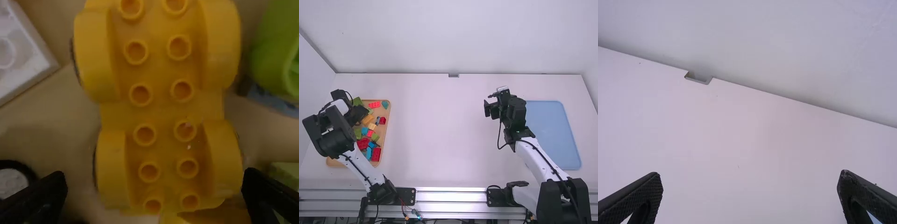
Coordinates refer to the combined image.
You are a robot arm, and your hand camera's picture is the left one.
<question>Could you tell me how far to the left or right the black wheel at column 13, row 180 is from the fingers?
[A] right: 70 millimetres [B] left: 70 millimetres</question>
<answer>B</answer>
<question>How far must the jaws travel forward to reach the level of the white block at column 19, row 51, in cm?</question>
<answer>1.3 centimetres</answer>
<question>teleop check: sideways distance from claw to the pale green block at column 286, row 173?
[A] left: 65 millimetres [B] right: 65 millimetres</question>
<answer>B</answer>
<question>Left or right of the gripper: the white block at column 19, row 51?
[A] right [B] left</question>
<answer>B</answer>
